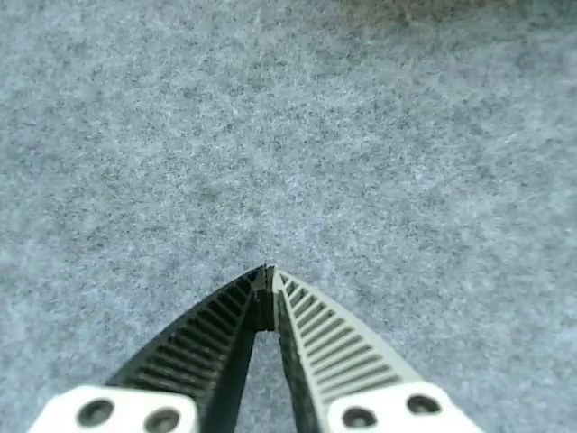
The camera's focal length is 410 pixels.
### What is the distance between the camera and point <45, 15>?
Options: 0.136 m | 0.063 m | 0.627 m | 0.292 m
0.136 m

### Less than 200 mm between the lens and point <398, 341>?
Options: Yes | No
Yes

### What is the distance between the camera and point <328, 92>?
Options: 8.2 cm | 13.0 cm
13.0 cm

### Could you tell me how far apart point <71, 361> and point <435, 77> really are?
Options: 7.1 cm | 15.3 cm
15.3 cm

